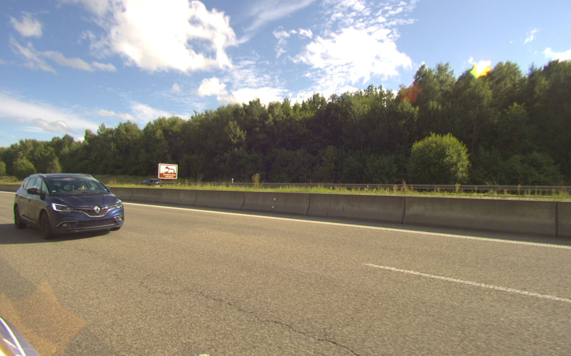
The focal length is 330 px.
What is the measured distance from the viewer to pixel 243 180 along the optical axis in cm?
5995

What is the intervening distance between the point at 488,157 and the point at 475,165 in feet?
8.22

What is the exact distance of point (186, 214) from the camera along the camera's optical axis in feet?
43.9

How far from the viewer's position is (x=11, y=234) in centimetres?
875

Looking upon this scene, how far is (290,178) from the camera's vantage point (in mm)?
51626

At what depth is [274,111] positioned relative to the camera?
68.3 meters

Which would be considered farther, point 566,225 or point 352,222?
point 352,222

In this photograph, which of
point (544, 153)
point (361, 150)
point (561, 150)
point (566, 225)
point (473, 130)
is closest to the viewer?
point (566, 225)

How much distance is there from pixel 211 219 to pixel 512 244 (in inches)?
346

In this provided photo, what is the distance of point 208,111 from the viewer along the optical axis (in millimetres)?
77806

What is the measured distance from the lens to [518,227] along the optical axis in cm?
822

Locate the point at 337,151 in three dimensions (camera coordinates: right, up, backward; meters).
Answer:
(8.14, 4.07, -52.28)

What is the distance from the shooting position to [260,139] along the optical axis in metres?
64.6

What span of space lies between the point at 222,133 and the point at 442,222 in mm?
62855

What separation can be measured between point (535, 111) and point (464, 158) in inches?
788

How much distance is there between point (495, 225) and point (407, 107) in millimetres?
41846

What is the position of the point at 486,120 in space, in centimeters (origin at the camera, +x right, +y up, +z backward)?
(2706, 762, -4519)

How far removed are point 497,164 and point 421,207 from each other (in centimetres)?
3532

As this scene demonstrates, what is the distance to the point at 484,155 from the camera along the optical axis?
134 ft

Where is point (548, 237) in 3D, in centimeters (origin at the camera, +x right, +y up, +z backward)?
(595, -132, -768)

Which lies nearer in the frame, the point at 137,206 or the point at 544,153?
the point at 137,206

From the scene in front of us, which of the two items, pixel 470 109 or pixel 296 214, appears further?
pixel 470 109

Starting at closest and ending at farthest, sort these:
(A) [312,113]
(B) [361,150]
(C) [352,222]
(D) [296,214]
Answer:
(C) [352,222]
(D) [296,214]
(B) [361,150]
(A) [312,113]
